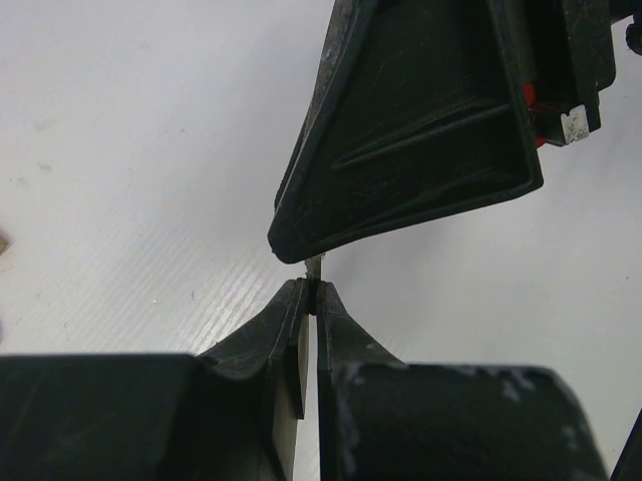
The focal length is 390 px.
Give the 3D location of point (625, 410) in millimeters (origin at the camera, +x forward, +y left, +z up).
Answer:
(272, -211, -117)

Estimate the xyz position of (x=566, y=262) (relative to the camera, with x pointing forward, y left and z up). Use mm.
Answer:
(286, -177, -13)

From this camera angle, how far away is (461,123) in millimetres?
104

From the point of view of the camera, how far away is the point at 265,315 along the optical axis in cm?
10.4

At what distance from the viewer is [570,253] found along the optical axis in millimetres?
287

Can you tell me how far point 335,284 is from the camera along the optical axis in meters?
0.267

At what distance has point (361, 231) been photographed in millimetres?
120

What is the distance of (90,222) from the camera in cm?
25.9

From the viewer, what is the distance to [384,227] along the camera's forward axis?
0.387 feet

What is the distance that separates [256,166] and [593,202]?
25.5cm

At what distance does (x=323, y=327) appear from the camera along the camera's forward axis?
9.6 centimetres

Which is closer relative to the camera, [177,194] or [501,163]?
[501,163]

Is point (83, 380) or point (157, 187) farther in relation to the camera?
point (157, 187)

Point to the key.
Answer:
(313, 267)

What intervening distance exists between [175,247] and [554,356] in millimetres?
272

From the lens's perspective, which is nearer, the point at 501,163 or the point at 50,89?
the point at 501,163

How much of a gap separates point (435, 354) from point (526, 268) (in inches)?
3.63

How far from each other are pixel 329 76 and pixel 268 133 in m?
0.181
